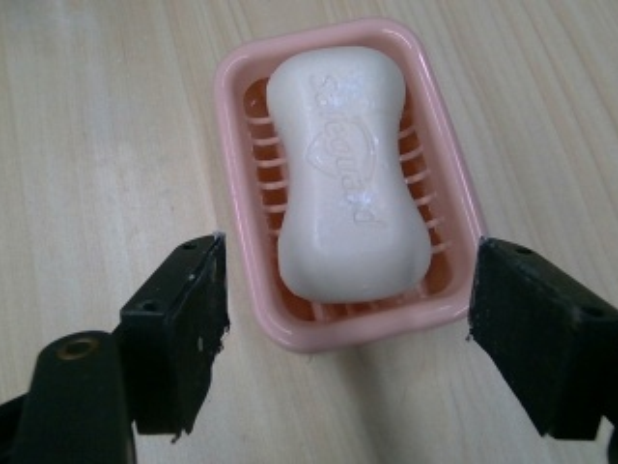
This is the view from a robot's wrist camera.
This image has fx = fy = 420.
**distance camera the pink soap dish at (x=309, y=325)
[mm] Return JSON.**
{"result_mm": 142}

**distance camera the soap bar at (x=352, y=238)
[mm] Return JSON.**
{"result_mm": 131}

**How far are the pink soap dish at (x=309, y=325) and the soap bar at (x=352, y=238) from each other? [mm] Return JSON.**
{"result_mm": 34}

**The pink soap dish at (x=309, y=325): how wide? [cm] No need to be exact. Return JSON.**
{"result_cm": 8}

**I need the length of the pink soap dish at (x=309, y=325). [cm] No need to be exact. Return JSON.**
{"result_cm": 12}

